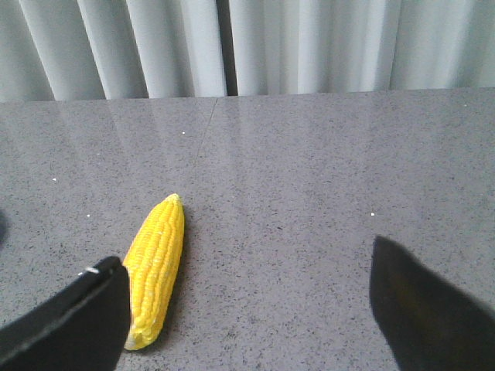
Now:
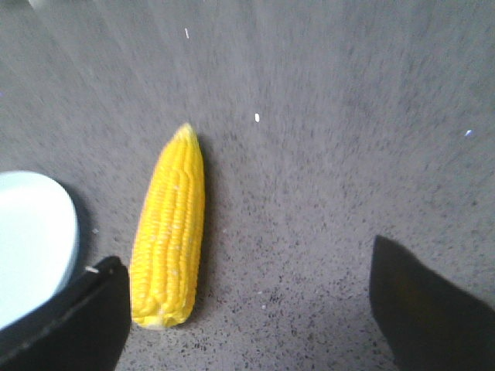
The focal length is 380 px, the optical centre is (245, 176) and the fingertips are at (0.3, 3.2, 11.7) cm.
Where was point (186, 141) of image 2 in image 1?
[172, 203]
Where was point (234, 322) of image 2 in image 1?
[193, 352]
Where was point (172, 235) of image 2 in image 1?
[152, 266]
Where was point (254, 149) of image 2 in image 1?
[228, 219]
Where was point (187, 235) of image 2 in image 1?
[164, 269]
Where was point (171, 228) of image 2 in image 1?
[152, 261]
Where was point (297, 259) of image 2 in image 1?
[254, 304]
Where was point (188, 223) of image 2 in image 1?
[166, 261]
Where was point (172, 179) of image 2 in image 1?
[158, 227]
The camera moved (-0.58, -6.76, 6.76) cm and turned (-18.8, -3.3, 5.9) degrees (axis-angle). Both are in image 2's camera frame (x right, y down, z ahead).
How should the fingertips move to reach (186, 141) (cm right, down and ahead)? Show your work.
Same point in image 1: (172, 203)
Lens distortion: small
Without the rotation = (172, 203) rotated by (18.8, 3.3, -5.9) degrees = (190, 83)
Shift in y = 83 - 141 = -58 px
Pixels from centre = 83 - 176 = -93 px
Depth = (focal length * move down - pixels from centre * move ahead) / shift = (380 * (-6.76) - (-93) * 6.76) / (-58) = (-2568.8 - (-628.68)) / (-58) = -1940.12 / (-58) = 33.5 cm
Right of the camera = (x - centre x) * depth / focal length = (186 - 245) * 33.5 / 380 = -5.2 cm
Down from the camera = (y - centre y) * depth / focal length = (141 - 176) * 33.5 / 380 = -3.1 cm
Offset = (right, down, depth) - fingertips = (-5.2, -3.1, 33.5) - (0.3, 3.2, 11.7) = (-5.5, -6.3, 21.8) cm
Would closing now pinch that exact spot? no
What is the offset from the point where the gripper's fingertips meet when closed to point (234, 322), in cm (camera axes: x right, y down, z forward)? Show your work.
Same point in image 1: (193, 352)
Lens distortion: small
Without the rotation = (193, 352) rotated by (18.8, 3.3, -5.9) degrees = (229, 219)
Shift in y = 219 - 322 = -103 px
Pixels from centre = 219 - 176 = 43 px
Depth = (focal length * move down - pixels from centre * move ahead) / shift = (380 * (-6.76) - 43 * 6.76) / (-103) = (-2568.8 - 290.68) / (-103) = -2859.48 / (-103) = 27.8 cm
Right of the camera = (x - centre x) * depth / focal length = (234 - 245) * 27.8 / 380 = -0.8 cm
Down from the camera = (y - centre y) * depth / focal length = (322 - 176) * 27.8 / 380 = 10.7 cm
Offset = (right, down, depth) - fingertips = (-0.8, 10.7, 27.8) - (0.3, 3.2, 11.7) = (-1.1, 7.5, 16.1) cm
Would closing now pinch that exact spot? no
